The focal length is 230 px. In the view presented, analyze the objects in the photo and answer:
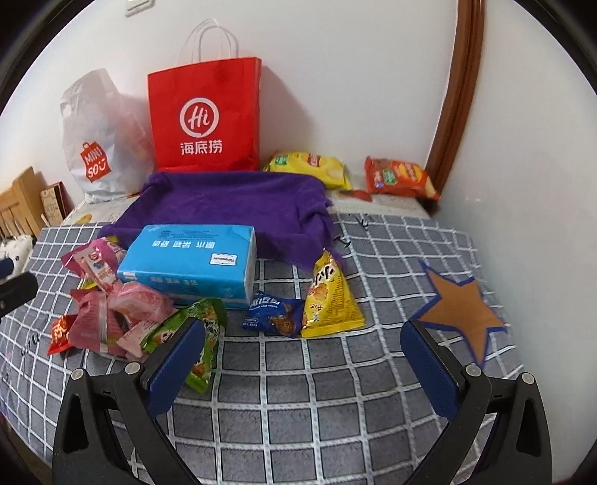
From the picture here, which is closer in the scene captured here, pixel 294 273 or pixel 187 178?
pixel 294 273

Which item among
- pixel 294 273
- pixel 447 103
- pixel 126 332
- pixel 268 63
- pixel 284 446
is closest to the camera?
pixel 284 446

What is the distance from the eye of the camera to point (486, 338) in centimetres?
21.8

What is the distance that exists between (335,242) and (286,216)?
0.309ft

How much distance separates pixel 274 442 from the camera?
14.5 centimetres

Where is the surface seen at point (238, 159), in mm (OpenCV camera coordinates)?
(-130, -191, 424)

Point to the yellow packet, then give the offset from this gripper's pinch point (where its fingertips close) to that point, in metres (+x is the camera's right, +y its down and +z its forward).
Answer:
(328, 299), offset (0.023, 0.008, 0.094)

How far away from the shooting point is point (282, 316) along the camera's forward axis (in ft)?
0.756

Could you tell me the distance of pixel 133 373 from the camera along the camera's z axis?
56 mm

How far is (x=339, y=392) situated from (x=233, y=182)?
41.3cm

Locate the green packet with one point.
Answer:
(211,314)

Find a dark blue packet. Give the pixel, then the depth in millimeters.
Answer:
[274,313], 229 millimeters

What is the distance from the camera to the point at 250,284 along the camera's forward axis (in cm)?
23.9

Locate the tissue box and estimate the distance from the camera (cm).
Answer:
(190, 261), 21.4 cm

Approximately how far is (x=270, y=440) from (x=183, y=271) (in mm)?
177

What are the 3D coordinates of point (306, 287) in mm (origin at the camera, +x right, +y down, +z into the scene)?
(4, 40, 279)

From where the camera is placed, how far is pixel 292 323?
0.756 ft

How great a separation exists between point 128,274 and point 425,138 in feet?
2.270

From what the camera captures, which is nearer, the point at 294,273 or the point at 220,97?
the point at 294,273

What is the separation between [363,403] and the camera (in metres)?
0.172

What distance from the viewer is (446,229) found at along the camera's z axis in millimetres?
413
